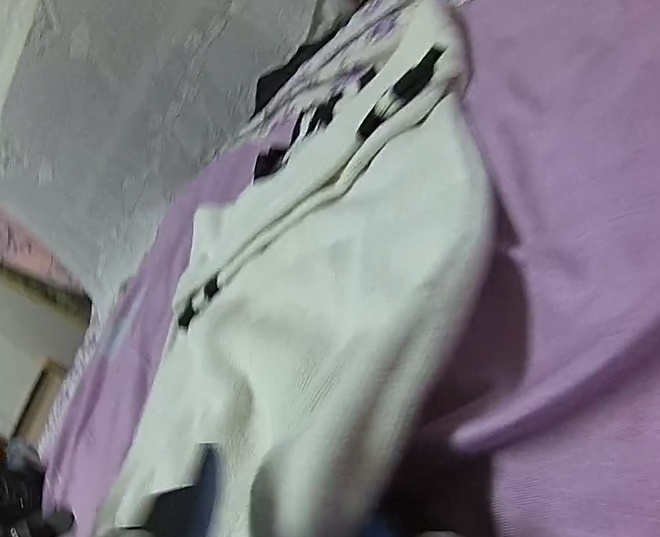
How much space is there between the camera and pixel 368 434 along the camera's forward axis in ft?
0.326

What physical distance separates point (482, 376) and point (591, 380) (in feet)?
0.111

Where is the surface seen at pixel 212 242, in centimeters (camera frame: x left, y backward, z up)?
(12.9, -48.6, 3.0)

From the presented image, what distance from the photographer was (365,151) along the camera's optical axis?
11.06 inches

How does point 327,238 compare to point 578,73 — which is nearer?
point 578,73

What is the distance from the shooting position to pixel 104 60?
2.689 ft

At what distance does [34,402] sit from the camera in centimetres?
158.4

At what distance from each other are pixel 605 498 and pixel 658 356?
1.41 inches

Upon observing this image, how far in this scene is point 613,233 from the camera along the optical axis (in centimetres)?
11.4

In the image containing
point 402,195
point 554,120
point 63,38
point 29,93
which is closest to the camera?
point 554,120

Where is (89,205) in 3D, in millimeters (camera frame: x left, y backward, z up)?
(663, -1123, 199)

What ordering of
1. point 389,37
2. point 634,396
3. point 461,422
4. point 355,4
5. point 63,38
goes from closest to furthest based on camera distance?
point 634,396 → point 461,422 → point 389,37 → point 355,4 → point 63,38

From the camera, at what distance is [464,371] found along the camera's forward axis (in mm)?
128

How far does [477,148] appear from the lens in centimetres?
19.4

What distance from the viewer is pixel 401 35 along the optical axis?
0.408 m

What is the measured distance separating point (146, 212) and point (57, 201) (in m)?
0.305

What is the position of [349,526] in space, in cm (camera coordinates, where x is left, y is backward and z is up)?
(-0.5, -8.5, -5.5)

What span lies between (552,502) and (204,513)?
0.080 metres

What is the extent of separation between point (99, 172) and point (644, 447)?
1214mm

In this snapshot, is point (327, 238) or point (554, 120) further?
point (327, 238)

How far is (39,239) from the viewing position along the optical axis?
124.4 centimetres

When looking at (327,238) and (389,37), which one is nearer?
(327,238)

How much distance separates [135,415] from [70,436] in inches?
14.63
